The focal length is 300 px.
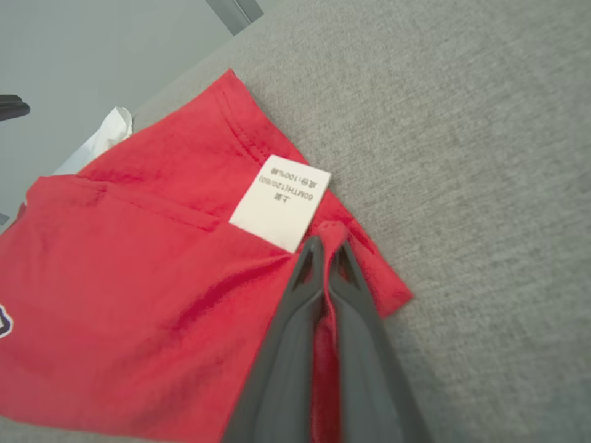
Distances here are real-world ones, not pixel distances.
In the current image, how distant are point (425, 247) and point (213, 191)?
9.8 cm

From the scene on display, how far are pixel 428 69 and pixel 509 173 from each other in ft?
0.182

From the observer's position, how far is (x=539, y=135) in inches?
3.08

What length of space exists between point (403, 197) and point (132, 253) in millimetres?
124

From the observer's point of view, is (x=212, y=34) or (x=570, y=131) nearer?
(x=570, y=131)

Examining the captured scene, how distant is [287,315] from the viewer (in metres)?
0.073

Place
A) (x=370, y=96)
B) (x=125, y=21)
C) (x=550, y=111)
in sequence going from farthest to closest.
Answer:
(x=125, y=21) > (x=370, y=96) > (x=550, y=111)

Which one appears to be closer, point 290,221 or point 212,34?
point 290,221

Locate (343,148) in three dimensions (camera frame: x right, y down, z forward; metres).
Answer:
(0.018, -0.027, 0.114)

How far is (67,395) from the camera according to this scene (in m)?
0.128

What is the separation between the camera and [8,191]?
2.972 ft

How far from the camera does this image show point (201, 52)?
1.979 feet

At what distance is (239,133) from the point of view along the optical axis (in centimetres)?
14.8

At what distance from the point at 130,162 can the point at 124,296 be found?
0.253 feet

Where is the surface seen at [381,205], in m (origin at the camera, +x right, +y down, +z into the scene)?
(0.028, -0.005, 0.095)

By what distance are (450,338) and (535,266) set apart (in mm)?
26

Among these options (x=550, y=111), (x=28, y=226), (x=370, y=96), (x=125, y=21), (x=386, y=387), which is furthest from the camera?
(x=125, y=21)

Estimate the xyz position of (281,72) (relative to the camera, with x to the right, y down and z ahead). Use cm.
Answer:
(-0.7, -8.2, 16.7)

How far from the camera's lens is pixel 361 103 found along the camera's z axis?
0.121m

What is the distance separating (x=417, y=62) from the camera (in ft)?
0.377

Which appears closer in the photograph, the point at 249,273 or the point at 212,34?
the point at 249,273

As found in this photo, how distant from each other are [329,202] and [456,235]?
0.042m

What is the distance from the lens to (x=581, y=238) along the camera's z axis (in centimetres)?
6.4
